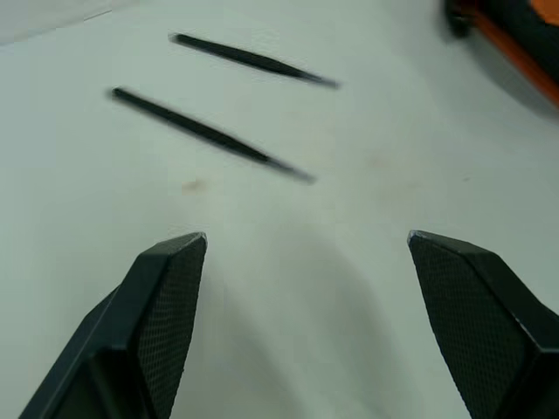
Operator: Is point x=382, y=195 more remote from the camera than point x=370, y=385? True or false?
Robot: true
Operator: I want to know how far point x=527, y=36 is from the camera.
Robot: 19.1 cm
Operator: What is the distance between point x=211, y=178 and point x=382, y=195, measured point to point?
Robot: 7.7 cm
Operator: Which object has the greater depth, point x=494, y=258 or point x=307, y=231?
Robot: point x=307, y=231
